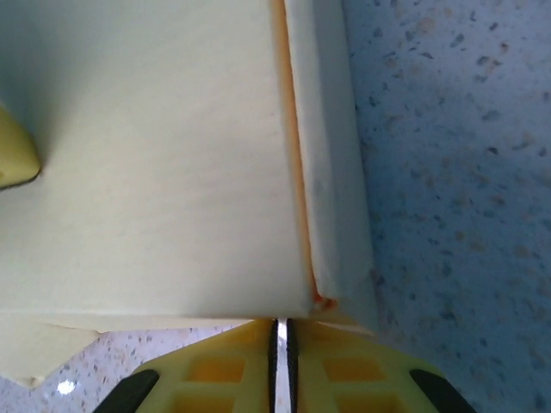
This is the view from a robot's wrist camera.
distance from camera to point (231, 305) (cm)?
The depth is 7.1 cm.
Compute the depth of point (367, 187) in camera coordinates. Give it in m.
Point (367, 187) sits about 0.093 m away.
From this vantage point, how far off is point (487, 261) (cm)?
8.1 cm from the camera.
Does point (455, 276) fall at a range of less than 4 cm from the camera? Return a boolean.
false
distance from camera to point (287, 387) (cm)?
Approximately 10.7 cm.
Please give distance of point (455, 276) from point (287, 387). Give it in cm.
Best guess: 6.2 cm.
